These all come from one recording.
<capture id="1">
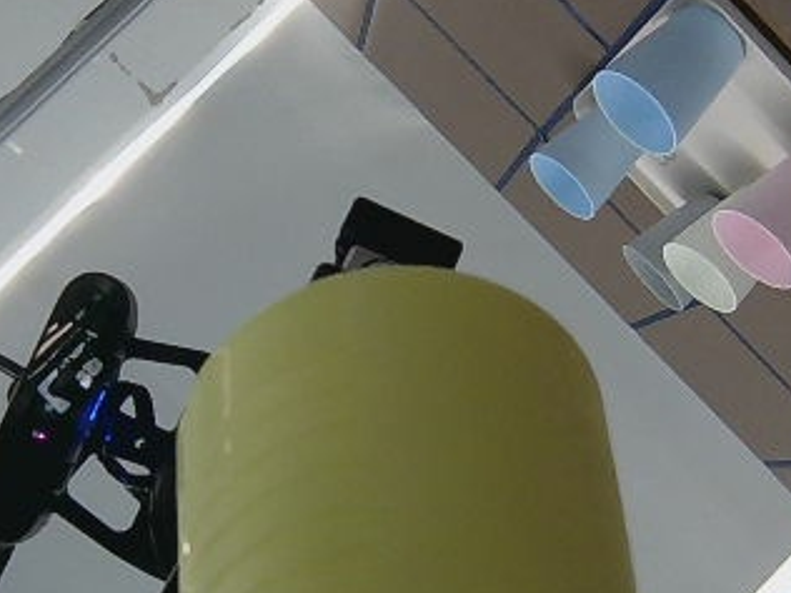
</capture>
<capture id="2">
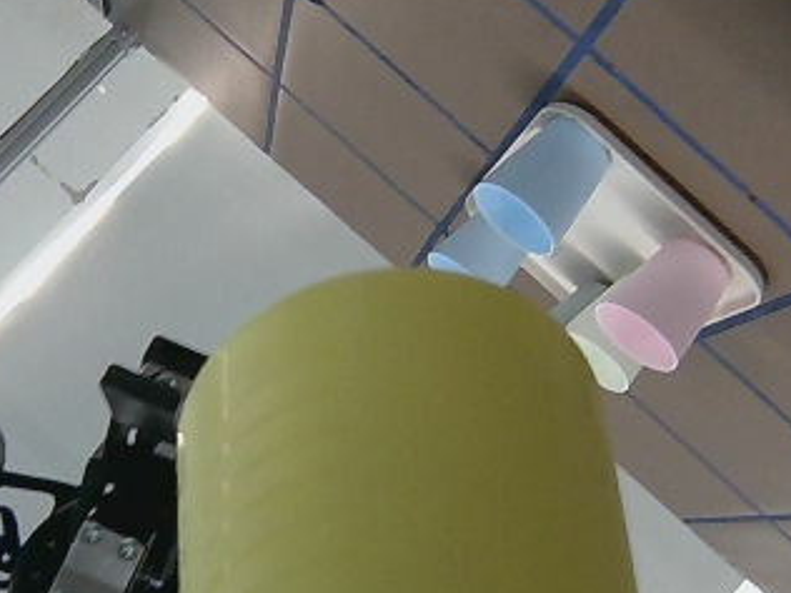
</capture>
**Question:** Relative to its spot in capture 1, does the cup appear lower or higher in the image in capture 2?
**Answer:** Lower.

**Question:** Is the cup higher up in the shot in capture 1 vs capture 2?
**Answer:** Yes.

